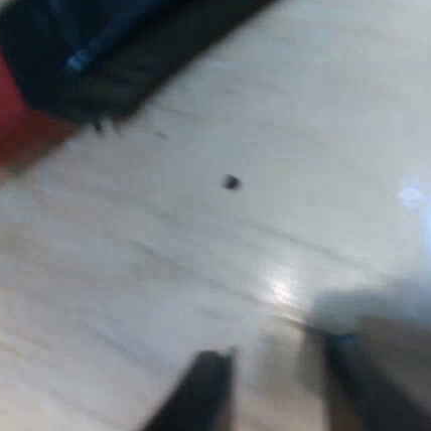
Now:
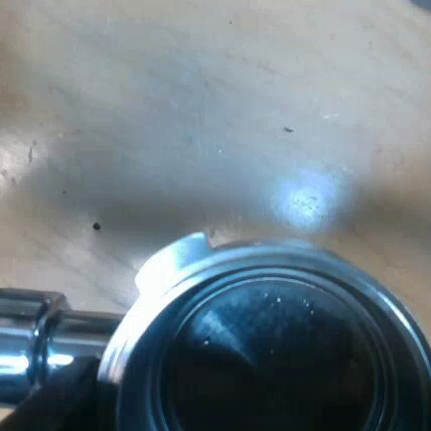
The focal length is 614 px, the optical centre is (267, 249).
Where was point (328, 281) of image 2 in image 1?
moved
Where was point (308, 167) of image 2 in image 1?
out of view
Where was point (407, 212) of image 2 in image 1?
out of view
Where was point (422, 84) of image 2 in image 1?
out of view
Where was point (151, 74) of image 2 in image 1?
out of view
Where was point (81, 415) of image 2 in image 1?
on the gripper
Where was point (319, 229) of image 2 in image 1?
out of view
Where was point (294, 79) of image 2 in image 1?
out of view
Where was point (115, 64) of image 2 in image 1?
out of view
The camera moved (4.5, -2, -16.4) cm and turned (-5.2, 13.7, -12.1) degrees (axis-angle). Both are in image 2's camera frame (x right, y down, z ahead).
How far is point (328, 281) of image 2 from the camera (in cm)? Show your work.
In image 1: it moved, so can't triangulate
Depth ≈ 11.7 cm
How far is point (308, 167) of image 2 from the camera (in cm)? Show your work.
In image 1: out of view, so can't triangulate
Depth ≈ 27.8 cm
